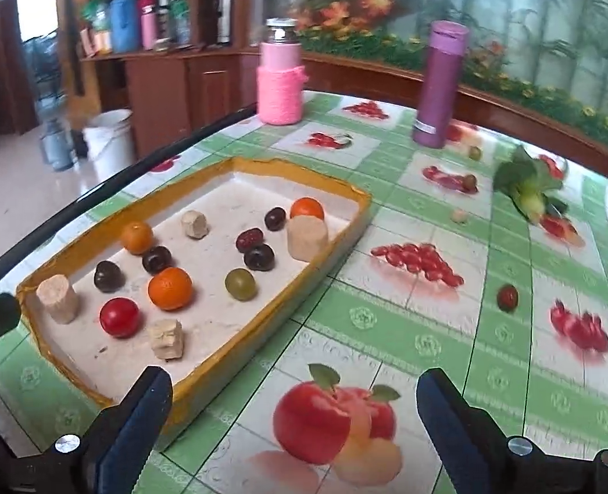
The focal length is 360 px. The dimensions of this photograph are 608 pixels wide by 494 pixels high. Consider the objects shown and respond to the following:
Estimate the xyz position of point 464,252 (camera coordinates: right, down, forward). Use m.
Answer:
(0.173, 0.004, 0.358)

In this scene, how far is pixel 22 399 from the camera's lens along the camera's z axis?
0.189 meters

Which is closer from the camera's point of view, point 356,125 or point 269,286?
point 269,286

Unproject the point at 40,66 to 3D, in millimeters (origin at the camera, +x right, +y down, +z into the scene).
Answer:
(-3100, -2260, 3020)

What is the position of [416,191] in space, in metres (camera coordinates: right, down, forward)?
(0.146, -0.074, 0.447)

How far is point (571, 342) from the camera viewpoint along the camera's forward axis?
270 millimetres

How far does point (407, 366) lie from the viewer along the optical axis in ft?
0.816

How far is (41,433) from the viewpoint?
0.173m

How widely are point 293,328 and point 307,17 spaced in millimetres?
1421

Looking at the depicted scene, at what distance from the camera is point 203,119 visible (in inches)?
61.36

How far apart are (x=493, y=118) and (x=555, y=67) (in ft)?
1.213

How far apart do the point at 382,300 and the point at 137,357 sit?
20.4 cm

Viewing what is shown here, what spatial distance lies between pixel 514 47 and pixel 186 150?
4.139 feet

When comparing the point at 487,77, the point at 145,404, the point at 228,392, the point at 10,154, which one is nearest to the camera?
the point at 145,404

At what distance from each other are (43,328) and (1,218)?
6.956 feet

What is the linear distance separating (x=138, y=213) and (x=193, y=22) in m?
1.508

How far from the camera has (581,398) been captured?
22.2cm

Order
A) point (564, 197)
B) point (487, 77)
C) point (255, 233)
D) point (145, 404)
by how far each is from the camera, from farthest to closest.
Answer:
point (487, 77)
point (564, 197)
point (255, 233)
point (145, 404)

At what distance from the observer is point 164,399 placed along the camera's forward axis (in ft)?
0.313

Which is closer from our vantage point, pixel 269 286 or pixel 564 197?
pixel 269 286

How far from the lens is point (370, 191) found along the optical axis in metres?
0.436

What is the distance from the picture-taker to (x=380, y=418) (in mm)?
215
